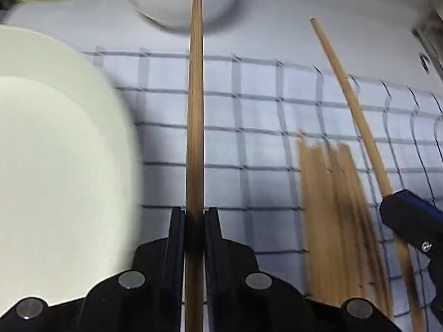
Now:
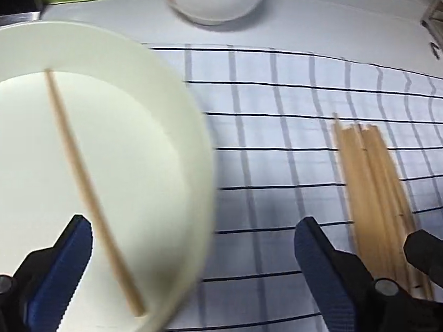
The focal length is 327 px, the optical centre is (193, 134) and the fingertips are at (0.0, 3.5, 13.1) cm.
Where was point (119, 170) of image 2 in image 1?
[55, 183]
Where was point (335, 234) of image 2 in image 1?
[285, 263]
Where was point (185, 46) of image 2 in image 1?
[141, 51]
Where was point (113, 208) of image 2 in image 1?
[44, 223]
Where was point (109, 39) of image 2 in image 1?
[54, 46]
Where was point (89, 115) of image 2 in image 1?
[33, 124]
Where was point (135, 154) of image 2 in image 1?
[72, 167]
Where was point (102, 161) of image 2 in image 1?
[40, 173]
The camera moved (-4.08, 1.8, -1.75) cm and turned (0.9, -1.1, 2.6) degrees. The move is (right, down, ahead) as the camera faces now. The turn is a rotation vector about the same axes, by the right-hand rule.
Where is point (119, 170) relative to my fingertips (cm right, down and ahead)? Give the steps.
Match in image 1: (55, 183)
Lens distortion: too large to triangulate
Estimated depth ≈ 25.3 cm
Right of the camera ≈ -5.9 cm
Down from the camera ≈ 2.8 cm
Offset = (right, down, depth) - fingertips = (-5.9, 2.8, 25.3) - (0.0, 3.5, 13.1) = (-5.9, -0.7, 12.2) cm
Between the fingers? no
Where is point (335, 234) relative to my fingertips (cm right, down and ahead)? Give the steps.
Match in image 1: (285, 263)
Lens distortion: too large to triangulate
Estimated depth ≈ 26.5 cm
Right of the camera ≈ 12.8 cm
Down from the camera ≈ 9.0 cm
Offset = (right, down, depth) - fingertips = (12.8, 9.0, 26.5) - (0.0, 3.5, 13.1) = (12.8, 5.5, 13.4) cm
Between the fingers? no
